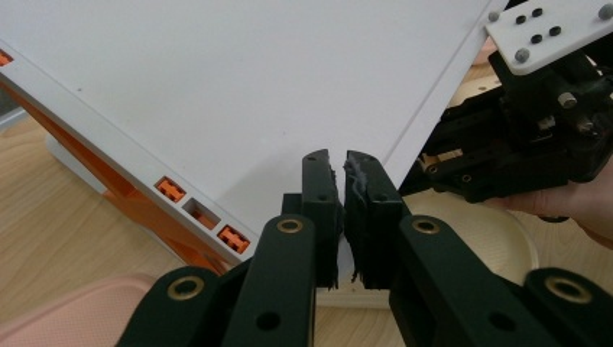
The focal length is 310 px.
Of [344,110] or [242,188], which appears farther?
[344,110]

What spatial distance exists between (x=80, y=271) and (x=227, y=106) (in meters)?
0.206

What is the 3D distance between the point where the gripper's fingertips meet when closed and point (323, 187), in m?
0.030

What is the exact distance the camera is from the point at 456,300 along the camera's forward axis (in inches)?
2.03

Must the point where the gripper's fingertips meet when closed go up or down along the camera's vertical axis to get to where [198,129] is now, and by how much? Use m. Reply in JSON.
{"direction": "up", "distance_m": 0.019}

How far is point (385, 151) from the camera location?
0.128 m

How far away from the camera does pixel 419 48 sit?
0.526 feet

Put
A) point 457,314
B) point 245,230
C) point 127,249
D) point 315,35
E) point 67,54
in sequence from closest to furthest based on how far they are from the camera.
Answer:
point 457,314 < point 245,230 < point 67,54 < point 315,35 < point 127,249

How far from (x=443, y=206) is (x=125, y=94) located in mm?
295

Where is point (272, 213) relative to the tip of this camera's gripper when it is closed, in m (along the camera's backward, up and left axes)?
(0.003, -0.012, 0.022)

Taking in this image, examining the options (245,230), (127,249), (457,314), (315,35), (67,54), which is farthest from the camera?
(127,249)

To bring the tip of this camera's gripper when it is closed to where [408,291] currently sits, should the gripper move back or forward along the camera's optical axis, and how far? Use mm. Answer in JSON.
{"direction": "back", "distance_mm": 36}

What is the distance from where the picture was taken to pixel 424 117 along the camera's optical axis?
13.7 centimetres

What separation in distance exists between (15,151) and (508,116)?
1.263 feet

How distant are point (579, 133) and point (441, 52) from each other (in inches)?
3.24

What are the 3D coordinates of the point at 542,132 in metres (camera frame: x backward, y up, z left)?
(-0.173, 0.023, -0.131)

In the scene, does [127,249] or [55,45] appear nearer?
[55,45]

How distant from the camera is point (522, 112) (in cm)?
18.2

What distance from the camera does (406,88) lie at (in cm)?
14.6

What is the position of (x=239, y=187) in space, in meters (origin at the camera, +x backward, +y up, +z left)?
(-0.110, -0.005, 0.024)

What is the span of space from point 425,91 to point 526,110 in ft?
0.224

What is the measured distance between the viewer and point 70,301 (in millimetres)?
225

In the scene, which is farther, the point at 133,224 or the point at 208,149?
the point at 133,224

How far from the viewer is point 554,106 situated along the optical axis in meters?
0.157

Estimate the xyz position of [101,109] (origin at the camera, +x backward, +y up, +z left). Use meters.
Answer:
(-0.114, 0.024, 0.075)

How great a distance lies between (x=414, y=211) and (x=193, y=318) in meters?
0.286

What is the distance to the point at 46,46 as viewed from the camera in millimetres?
122
